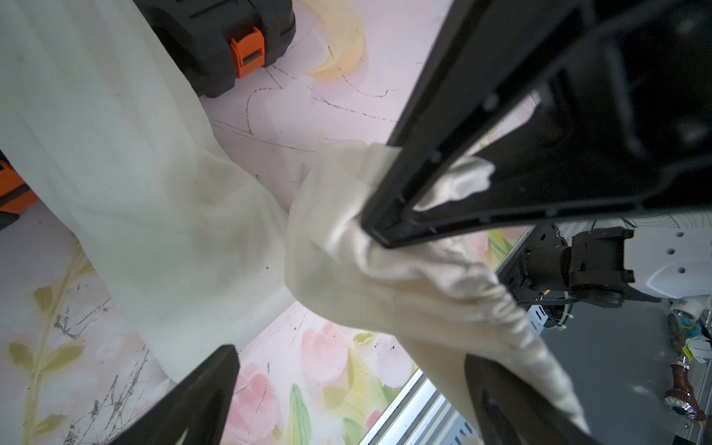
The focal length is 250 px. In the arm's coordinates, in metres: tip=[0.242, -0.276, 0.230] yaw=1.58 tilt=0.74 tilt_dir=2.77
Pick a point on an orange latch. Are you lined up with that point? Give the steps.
Orange latch: pixel (248, 50)
Where the gripper would land, going straight down: (294, 300)
Gap right in the picture ≈ -0.064 m
Gap up in the picture ≈ 0.245 m
Picture right, in the arm's axes = (cos(yaw), sin(yaw)) = (cos(1.58), sin(1.58)) = (-0.009, 1.000)
Picture up, in the arm's axes = (-sin(yaw), cos(yaw)) = (-1.000, -0.009)
Move = gap right × picture right + gap up × picture up = -0.064 × (-0.009, 1.000) + 0.245 × (-1.000, -0.009) = (-0.244, -0.066) m
Target = tip + move = (0.242, -0.276) + (-0.244, -0.066) = (-0.002, -0.342) m
Length of the move = √((-0.244)² + (-0.066)²) = 0.253 m
Lined up (within 0.02 m)? 0.253 ≥ 0.02, so no
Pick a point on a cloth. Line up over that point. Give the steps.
Cloth: pixel (176, 223)
Where the gripper would land, going straight down: (294, 300)
Gap right in the picture ≈ -0.091 m
Gap up in the picture ≈ 0.061 m
Picture right, in the arm's axes = (cos(yaw), sin(yaw)) = (cos(1.58), sin(1.58)) = (-0.009, 1.000)
Picture up, in the arm's axes = (-sin(yaw), cos(yaw)) = (-1.000, -0.009)
Move = gap right × picture right + gap up × picture up = -0.091 × (-0.009, 1.000) + 0.061 × (-1.000, -0.009) = (-0.060, -0.092) m
Target = tip + move = (0.242, -0.276) + (-0.060, -0.092) = (0.182, -0.368) m
Length of the move = √((-0.060)² + (-0.092)²) = 0.110 m
Lined up before moving (within 0.02 m)? 0.110 ≥ 0.02, so no
